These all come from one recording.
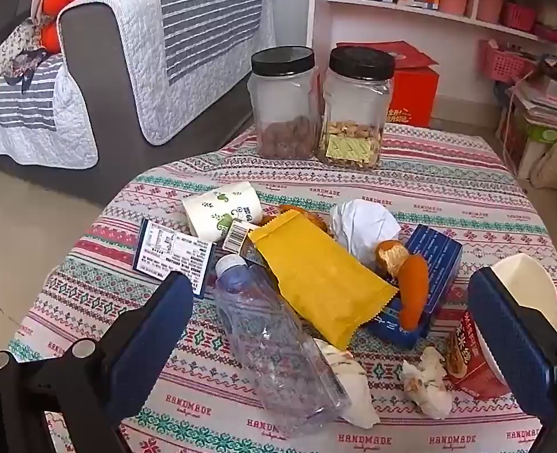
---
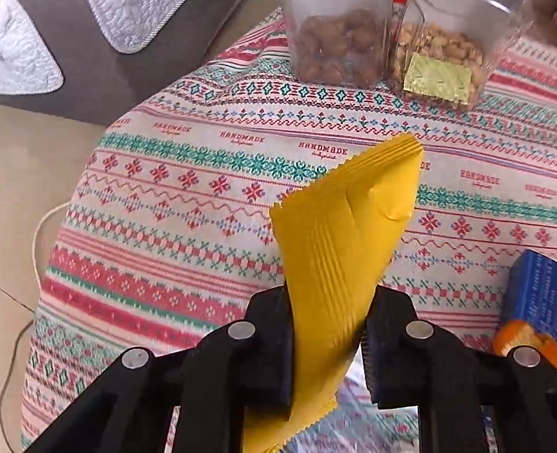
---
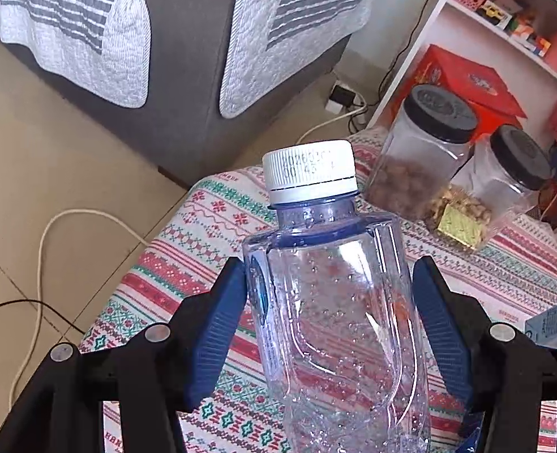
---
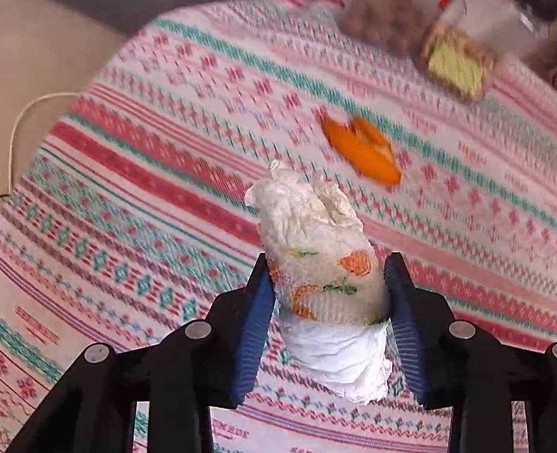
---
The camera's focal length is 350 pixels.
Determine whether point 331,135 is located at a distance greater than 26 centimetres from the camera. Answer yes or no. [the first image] Yes.
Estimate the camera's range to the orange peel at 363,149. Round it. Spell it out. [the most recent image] Twenty-seven centimetres.
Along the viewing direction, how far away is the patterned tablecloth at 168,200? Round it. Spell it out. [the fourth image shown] Twenty-four centimetres.
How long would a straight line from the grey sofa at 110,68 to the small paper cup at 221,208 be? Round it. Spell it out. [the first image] Thirty-nine centimetres.
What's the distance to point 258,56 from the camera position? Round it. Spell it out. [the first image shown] Forty-six centimetres.
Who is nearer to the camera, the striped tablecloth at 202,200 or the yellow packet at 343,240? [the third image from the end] The yellow packet.
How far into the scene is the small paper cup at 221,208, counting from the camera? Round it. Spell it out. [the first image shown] Thirty-seven centimetres.
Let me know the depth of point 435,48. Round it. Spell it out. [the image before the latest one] Eighty-eight centimetres.
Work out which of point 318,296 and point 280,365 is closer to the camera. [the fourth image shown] Point 318,296.
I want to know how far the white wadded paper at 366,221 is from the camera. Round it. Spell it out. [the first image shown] Thirty-four centimetres.
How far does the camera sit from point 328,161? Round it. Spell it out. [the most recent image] Twenty-eight centimetres.
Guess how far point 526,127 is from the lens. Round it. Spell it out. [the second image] Twenty-eight centimetres.
